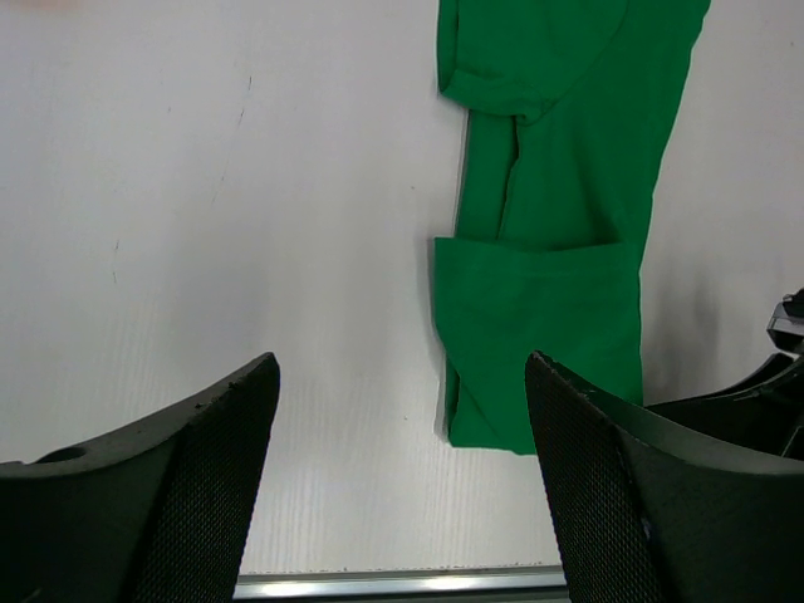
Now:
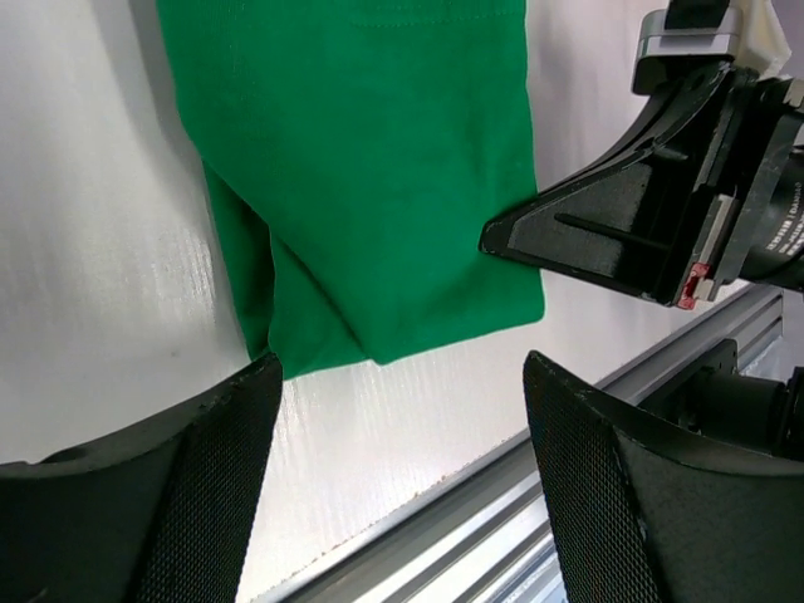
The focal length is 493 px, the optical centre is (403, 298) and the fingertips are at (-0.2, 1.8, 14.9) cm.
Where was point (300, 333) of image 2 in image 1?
[465, 424]
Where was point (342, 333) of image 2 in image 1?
[489, 432]
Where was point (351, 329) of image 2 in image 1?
[492, 434]
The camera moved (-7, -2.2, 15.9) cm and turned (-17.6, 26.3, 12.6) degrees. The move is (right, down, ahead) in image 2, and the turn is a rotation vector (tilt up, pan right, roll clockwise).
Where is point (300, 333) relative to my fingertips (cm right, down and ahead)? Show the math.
Match in image 1: (465, 424)
Lens distortion: small
With the camera's turn undone = (465, 424) rotated by (17.6, -26.3, -12.6) degrees = (244, 279)
Disparity in x = 244 - 300 = -56 px
Pixels from centre = 244 - 403 = -159 px
Depth = (focal length × move right - pixels from centre × move ahead) / disparity = (493 × (-7) - (-159) × 15.9) / (-56) = (-3451 - (-2528.1)) / (-56) = -922.9 / (-56) = 16.5 cm
Right of the camera = (x - centre x) × depth / focal length = (300 - 403) × 16.5 / 493 = -3.4 cm
Down from the camera = (y - centre y) × depth / focal length = (333 - 298) × 16.5 / 493 = 1.2 cm
Offset = (right, down, depth) - fingertips = (-3.4, 1.2, 16.5) - (-0.2, 1.8, 14.9) = (-3.2, -0.6, 1.6) cm
Would the fingertips close on that exact spot? maybe
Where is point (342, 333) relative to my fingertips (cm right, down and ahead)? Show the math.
Match in image 1: (489, 432)
Lens distortion: small
With the camera's turn undone = (489, 432) rotated by (17.6, -26.3, -12.6) degrees = (269, 281)
Disparity in x = 269 - 342 = -73 px
Pixels from centre = 269 - 403 = -134 px
Depth = (focal length × move right - pixels from centre × move ahead) / disparity = (493 × (-7) - (-134) × 15.9) / (-73) = (-3451 - (-2130.6)) / (-73) = -1320.4 / (-73) = 18.1 cm
Right of the camera = (x - centre x) × depth / focal length = (342 - 403) × 18.1 / 493 = -2.2 cm
Down from the camera = (y - centre y) × depth / focal length = (333 - 298) × 18.1 / 493 = 1.3 cm
Offset = (right, down, depth) - fingertips = (-2.2, 1.3, 18.1) - (-0.2, 1.8, 14.9) = (-2.0, -0.5, 3.2) cm
Would the fingertips close on that exact spot? no
